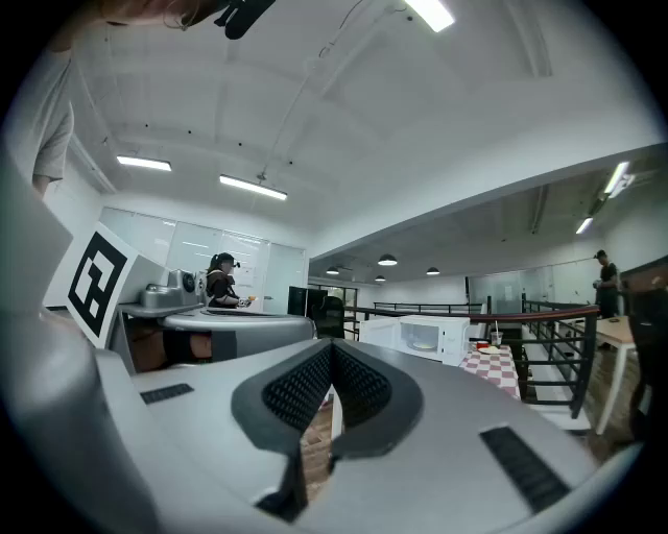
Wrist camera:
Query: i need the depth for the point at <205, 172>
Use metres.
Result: 2.77
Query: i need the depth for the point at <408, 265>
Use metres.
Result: 6.22
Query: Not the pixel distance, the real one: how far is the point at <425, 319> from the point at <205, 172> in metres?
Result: 4.83
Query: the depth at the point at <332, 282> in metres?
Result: 6.69
